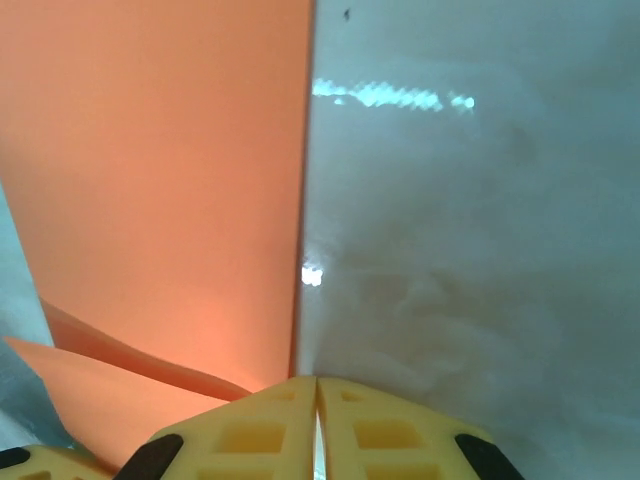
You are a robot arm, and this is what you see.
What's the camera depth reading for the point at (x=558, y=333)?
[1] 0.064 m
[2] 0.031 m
1
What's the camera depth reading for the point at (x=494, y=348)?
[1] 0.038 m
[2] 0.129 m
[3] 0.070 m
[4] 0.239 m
3
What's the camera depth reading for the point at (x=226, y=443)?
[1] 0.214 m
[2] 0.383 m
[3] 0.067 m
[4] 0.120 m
3
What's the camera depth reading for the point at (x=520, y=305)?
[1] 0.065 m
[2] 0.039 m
1
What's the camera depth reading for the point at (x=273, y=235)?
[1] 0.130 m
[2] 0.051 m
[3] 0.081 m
3
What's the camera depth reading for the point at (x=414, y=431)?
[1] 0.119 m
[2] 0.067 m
2
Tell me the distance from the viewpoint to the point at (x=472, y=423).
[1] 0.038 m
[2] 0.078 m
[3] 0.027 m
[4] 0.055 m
2
